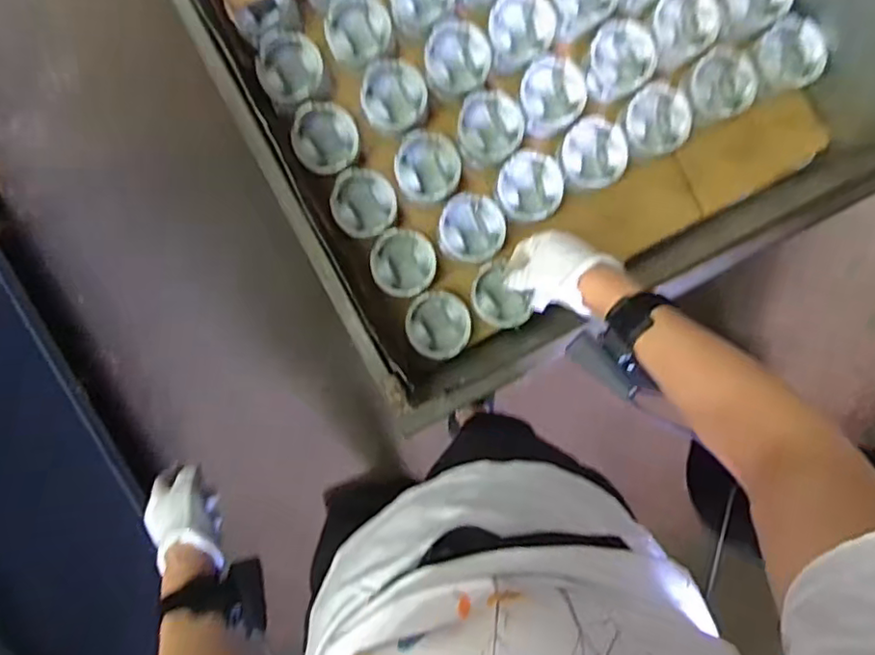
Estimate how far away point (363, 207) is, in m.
0.858
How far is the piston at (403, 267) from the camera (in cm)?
89.7
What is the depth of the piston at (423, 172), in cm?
87.1
